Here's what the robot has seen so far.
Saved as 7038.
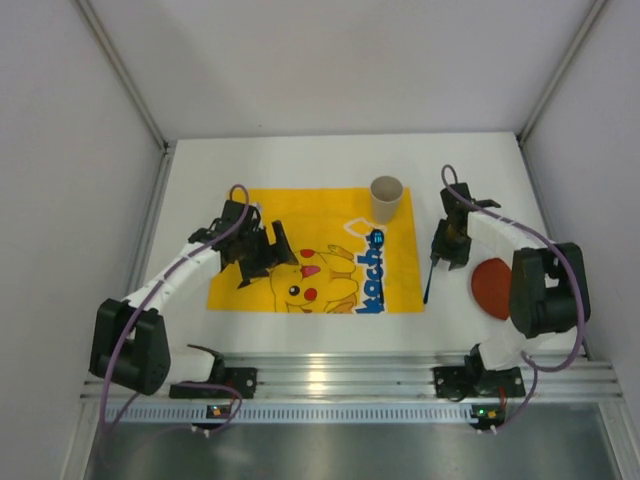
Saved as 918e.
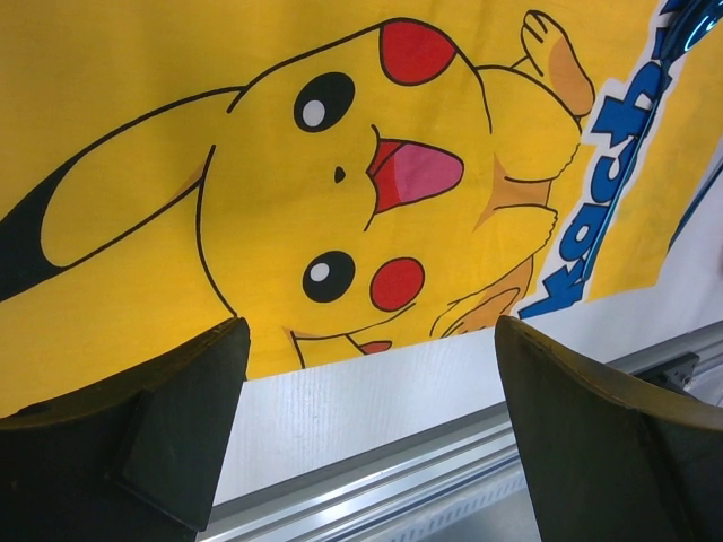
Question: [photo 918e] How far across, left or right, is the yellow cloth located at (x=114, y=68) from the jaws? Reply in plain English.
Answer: Roughly 8.5cm to the left for the yellow cloth located at (x=114, y=68).

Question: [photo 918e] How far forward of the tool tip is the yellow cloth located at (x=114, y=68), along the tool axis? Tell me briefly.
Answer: About 6.3cm along the axis.

